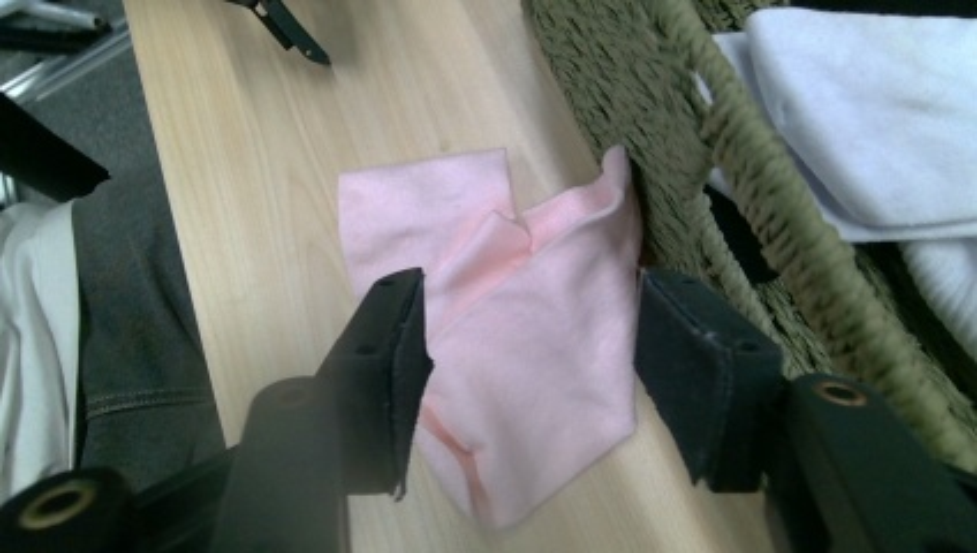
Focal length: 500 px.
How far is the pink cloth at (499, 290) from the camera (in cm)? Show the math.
Actual span ≈ 15.3 cm
Edges: (478, 152), (534, 507)
Span in pixels = √((534 − 478)² + (507 − 152)²) = 359 px
Depth = focal length × actual span ÷ span in pixels = 500 × 15.3 ÷ 359 = 21.3 cm
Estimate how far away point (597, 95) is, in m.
0.188
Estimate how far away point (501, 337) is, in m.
0.216
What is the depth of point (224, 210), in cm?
26.4
